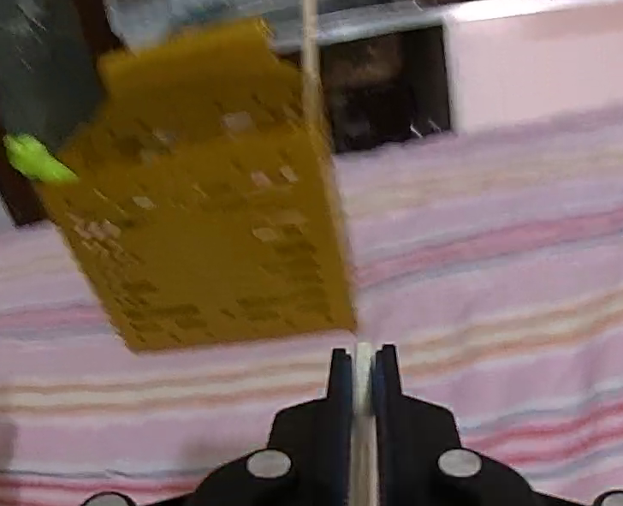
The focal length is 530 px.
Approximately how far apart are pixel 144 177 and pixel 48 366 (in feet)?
0.554

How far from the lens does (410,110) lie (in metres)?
1.357

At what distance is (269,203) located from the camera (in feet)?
0.833

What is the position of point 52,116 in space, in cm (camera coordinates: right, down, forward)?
(-86.3, -43.3, 155.2)

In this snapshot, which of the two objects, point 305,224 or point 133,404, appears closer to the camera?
point 305,224

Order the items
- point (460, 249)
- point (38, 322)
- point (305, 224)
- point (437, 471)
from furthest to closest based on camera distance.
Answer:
point (38, 322)
point (460, 249)
point (305, 224)
point (437, 471)

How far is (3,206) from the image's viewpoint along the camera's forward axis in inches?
67.48

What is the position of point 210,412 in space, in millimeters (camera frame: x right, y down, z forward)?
(-55, 85, 271)

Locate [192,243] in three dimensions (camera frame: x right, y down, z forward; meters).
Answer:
(-0.062, -0.005, 0.270)

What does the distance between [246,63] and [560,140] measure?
271mm

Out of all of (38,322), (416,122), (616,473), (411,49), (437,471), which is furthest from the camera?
(416,122)

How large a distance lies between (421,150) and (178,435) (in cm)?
29.6

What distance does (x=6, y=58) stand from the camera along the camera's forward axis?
55.73 inches

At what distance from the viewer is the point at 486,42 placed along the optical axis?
0.959m

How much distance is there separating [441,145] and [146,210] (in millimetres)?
266

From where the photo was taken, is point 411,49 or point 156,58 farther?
point 411,49

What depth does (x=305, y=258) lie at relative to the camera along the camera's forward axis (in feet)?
0.901

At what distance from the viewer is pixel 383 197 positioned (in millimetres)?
387

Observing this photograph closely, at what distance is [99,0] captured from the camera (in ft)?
4.396

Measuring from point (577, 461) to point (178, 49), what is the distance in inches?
11.69

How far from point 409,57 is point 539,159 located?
2.444 feet

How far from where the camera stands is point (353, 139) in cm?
141.0

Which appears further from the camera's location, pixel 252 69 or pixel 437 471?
pixel 252 69
